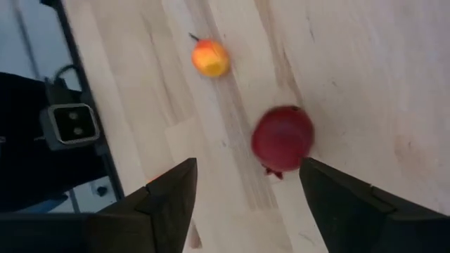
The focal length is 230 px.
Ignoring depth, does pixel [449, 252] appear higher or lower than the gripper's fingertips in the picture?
lower

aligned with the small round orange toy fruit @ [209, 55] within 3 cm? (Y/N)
N

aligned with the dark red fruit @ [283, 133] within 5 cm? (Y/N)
Y

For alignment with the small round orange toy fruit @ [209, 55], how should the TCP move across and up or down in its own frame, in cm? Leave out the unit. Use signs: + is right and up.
[-2.3, 4.6]

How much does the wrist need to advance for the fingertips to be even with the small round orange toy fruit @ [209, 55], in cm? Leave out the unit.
9.0

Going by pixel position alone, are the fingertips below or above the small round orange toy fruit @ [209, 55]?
below

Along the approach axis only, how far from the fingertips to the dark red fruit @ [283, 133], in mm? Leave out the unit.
40

